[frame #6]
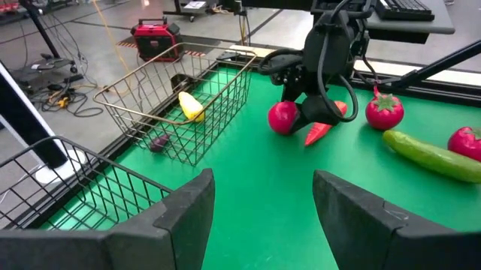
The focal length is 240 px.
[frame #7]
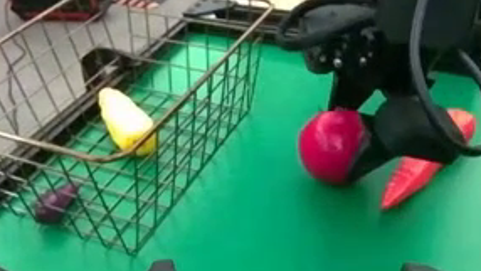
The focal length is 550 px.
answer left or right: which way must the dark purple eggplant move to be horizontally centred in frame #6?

right

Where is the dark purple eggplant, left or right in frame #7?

left

